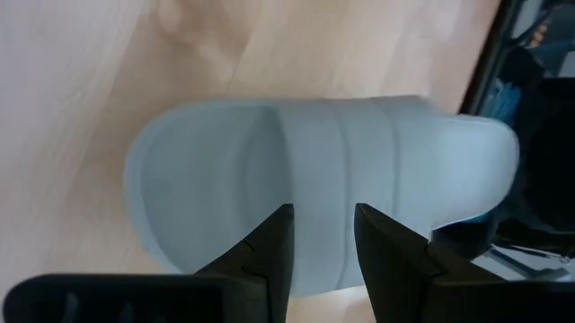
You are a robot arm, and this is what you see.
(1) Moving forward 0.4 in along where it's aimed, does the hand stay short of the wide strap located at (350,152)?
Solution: Yes
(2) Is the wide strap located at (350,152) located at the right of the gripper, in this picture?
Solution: Yes
